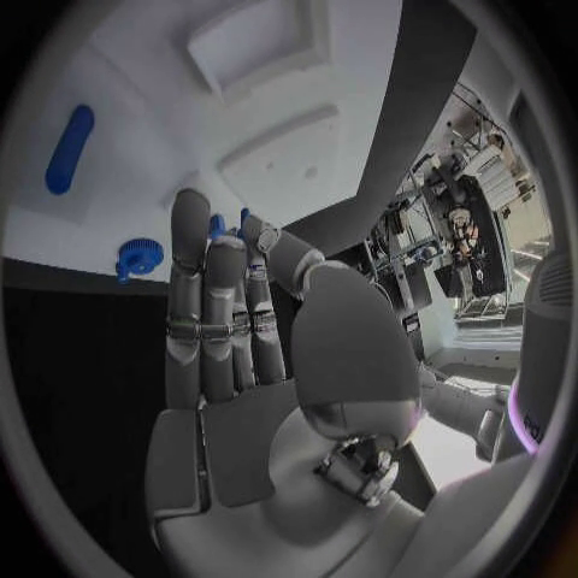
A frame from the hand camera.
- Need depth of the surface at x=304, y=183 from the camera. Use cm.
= 18.2
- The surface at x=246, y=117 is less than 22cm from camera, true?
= yep
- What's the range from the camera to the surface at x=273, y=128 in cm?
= 10.5
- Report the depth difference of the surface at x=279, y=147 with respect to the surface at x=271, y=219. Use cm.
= -11.9
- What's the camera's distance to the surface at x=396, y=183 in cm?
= 24.8
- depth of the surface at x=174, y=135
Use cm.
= 7.7
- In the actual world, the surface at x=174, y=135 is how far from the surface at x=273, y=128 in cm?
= 7.6
